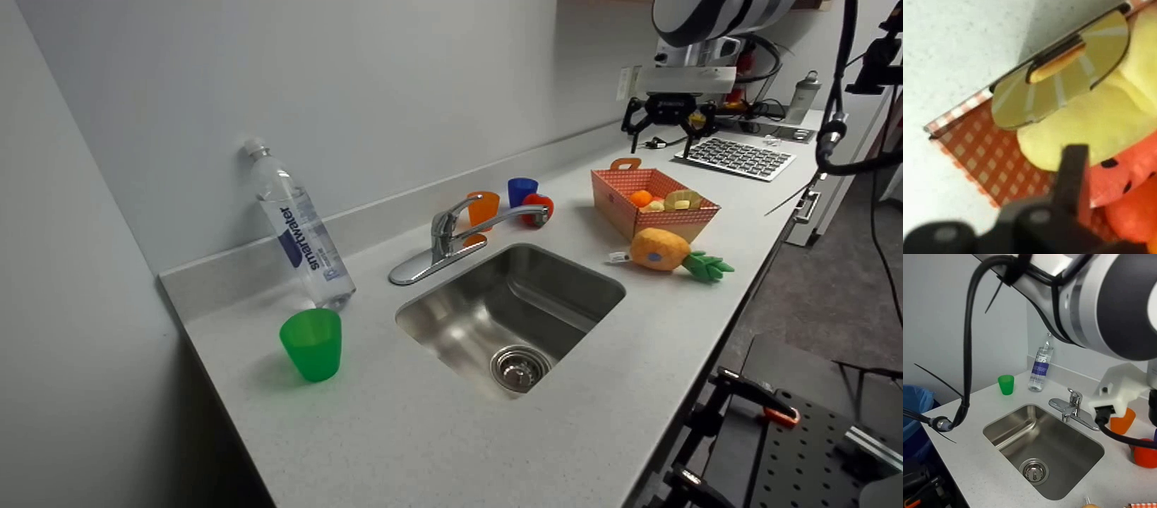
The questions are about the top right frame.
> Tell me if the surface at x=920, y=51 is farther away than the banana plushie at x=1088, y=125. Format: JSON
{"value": true}
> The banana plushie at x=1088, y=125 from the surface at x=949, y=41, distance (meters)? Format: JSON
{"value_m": 0.14}
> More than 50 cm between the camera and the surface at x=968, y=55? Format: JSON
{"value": false}
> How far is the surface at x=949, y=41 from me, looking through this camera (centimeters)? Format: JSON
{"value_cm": 38}
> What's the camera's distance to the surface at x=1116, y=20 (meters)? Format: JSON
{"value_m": 0.24}
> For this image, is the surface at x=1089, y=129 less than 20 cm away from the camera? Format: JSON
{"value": false}
